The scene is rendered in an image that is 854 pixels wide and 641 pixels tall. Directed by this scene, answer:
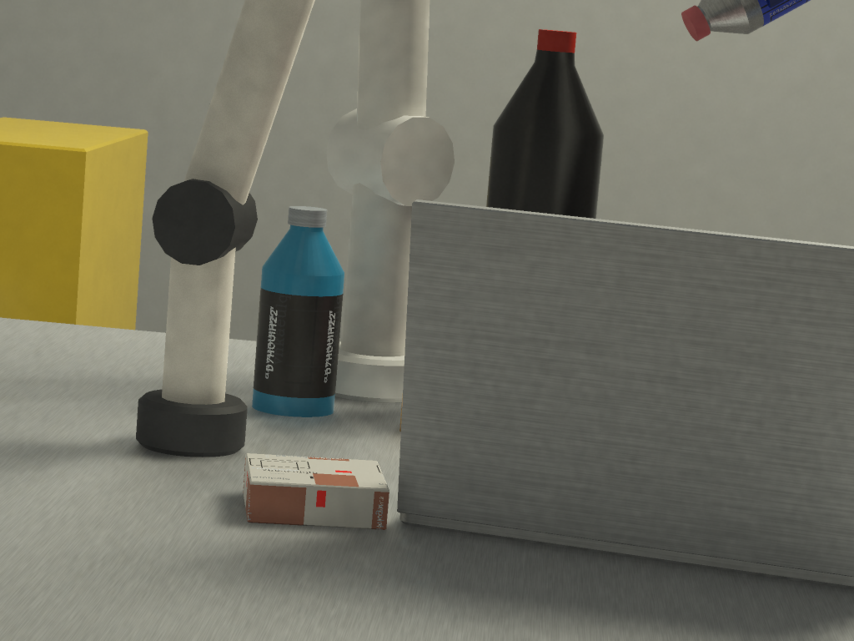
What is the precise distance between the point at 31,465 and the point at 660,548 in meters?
0.43

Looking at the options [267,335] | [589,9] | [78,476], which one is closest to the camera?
[78,476]

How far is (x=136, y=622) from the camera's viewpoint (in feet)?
3.82

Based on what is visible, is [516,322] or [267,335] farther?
[267,335]

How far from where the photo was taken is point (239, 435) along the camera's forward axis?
158.6 cm

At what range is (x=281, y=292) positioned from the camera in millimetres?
1731

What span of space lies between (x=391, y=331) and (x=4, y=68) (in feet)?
11.36

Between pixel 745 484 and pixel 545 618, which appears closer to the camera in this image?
pixel 545 618

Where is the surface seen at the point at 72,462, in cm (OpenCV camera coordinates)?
(-24.0, 9.6, 151.9)

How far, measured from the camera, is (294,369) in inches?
68.36

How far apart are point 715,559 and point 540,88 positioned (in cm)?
50.8

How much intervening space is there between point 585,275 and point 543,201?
402mm

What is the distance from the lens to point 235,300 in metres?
5.15

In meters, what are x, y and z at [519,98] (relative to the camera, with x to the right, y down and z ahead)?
(0.072, -0.174, 1.760)

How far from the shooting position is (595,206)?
5.819 feet

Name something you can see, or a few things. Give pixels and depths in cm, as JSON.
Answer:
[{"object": "bottle", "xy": [299, 321], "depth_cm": 173.1}, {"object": "box", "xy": [315, 492], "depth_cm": 139.5}]

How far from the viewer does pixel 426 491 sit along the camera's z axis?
141.0 cm

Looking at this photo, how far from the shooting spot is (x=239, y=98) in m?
1.54
